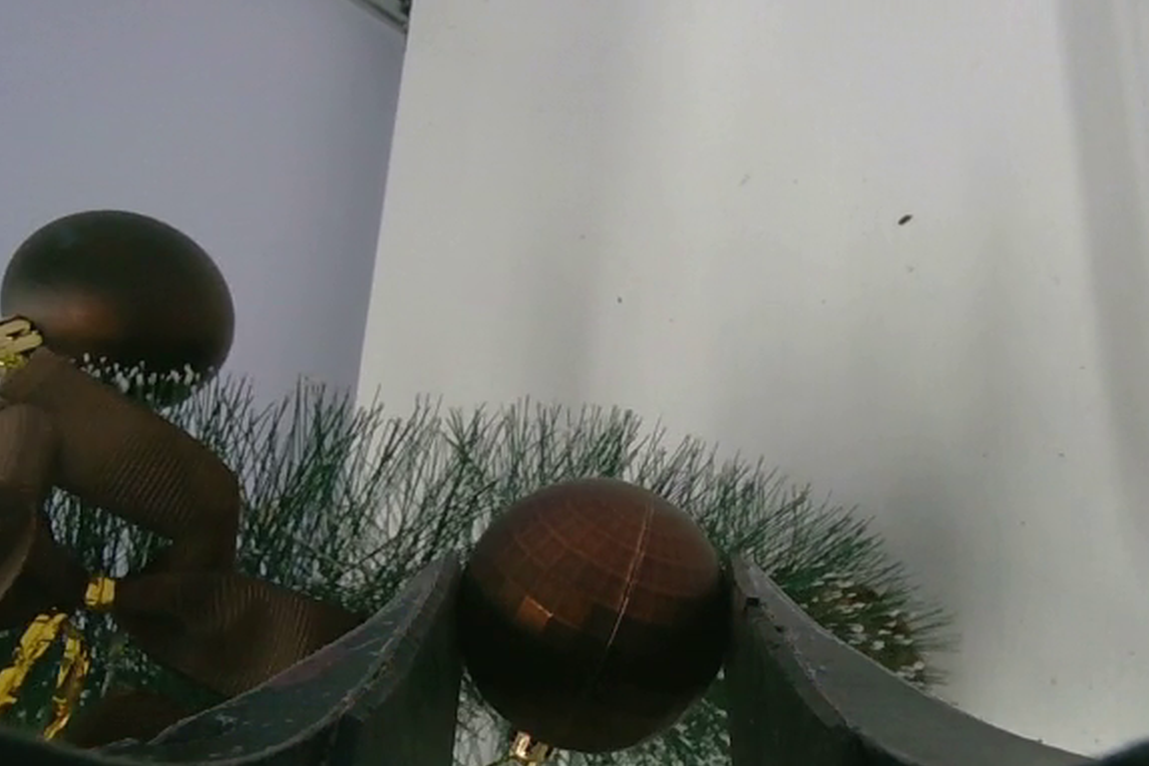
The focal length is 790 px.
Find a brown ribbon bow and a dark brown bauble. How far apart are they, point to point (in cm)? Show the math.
Brown ribbon bow: pixel (57, 430), depth ≈ 13.2 cm
Dark brown bauble: pixel (592, 604), depth ≈ 12.1 cm
Difference across the image ≈ 9.6 cm
Depth difference = 13.2 − 12.1 = 1.1 cm
Total distance = √(difference across the image² + depth difference²) = √(9.6² + 1.1²) = 9.7 cm
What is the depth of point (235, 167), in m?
0.649
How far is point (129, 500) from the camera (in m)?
0.136
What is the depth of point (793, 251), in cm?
38.7
